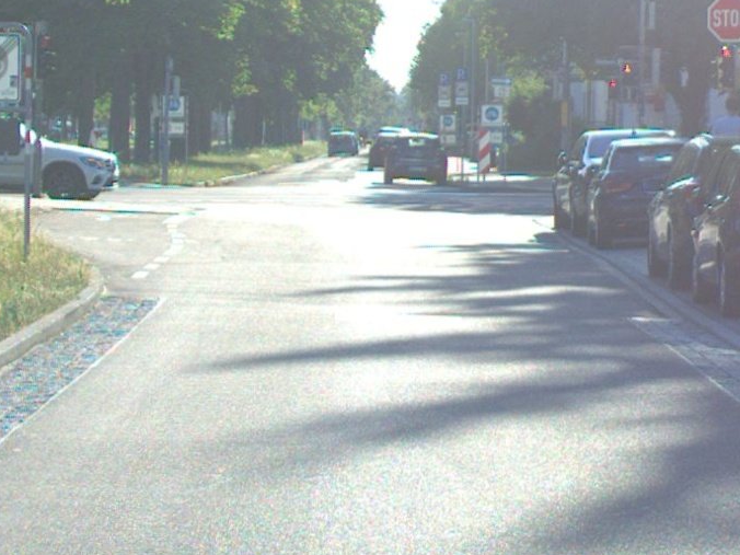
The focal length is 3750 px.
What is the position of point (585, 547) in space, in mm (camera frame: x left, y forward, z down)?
(-759, 13239, 947)

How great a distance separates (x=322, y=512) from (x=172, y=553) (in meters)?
1.37

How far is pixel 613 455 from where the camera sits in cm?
1694

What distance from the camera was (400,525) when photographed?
543 inches

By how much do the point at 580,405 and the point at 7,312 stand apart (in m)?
6.27

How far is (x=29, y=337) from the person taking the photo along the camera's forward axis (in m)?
23.3

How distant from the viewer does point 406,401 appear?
780 inches

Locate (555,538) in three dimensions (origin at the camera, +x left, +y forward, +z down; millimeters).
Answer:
(-666, 13483, 931)

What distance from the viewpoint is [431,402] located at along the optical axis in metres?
19.9

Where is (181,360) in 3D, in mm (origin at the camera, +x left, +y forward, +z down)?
(1133, 22521, 493)

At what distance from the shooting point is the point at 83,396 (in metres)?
19.6

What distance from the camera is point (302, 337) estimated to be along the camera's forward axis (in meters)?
25.1

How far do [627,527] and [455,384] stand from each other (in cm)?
722

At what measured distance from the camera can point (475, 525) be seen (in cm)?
1382

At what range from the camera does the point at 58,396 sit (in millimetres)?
19692
